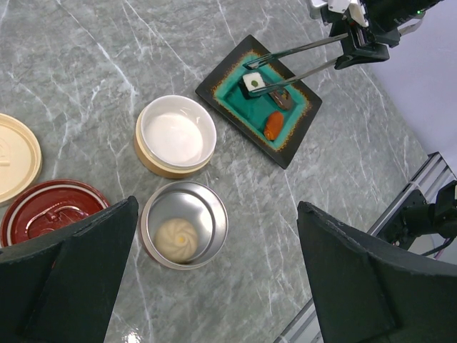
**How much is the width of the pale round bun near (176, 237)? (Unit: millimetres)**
53mm.

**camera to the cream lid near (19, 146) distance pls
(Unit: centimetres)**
34.2cm.

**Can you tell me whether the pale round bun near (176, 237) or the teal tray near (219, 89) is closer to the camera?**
The pale round bun.

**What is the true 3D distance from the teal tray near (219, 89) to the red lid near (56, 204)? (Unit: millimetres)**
309mm.

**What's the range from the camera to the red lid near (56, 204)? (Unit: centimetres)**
34.3cm.

